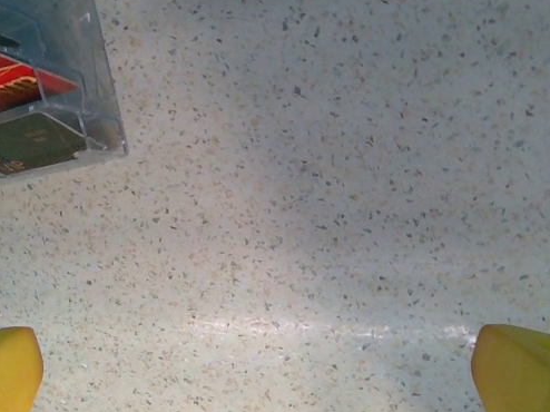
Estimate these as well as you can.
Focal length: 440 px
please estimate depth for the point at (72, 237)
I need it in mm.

274

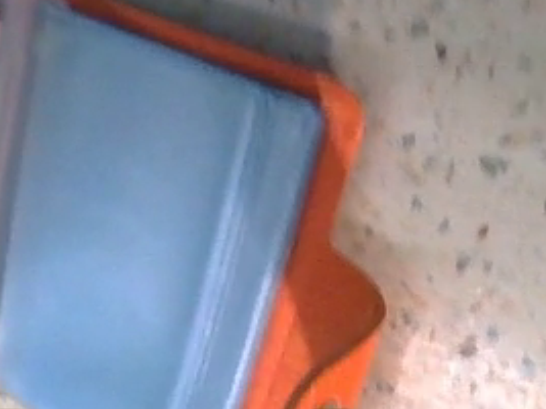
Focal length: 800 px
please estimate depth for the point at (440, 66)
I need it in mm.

142

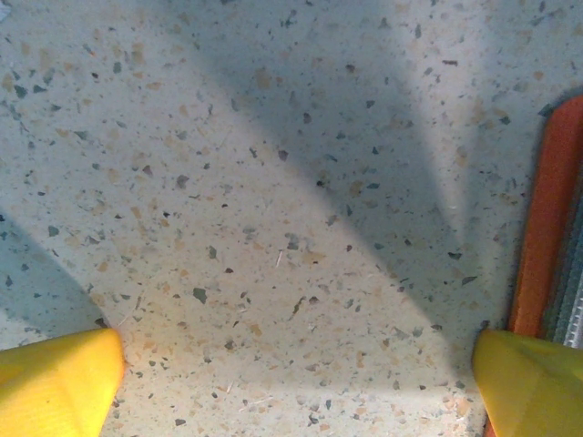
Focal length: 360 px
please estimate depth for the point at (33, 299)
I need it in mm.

91

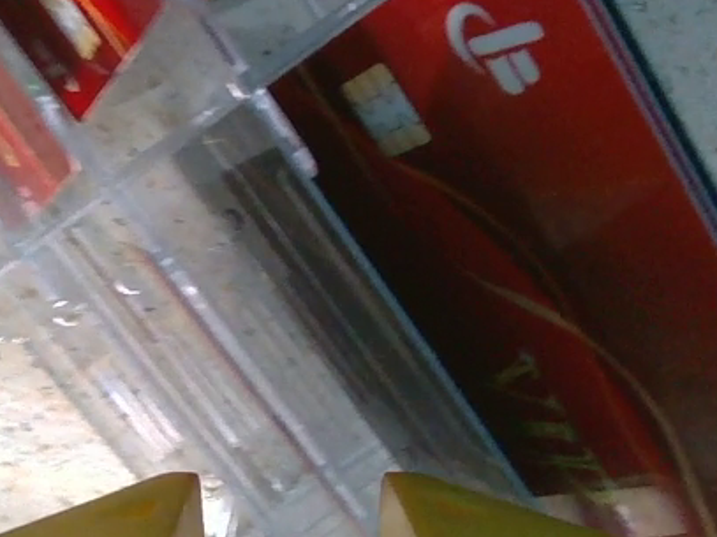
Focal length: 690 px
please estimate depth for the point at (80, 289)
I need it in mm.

170

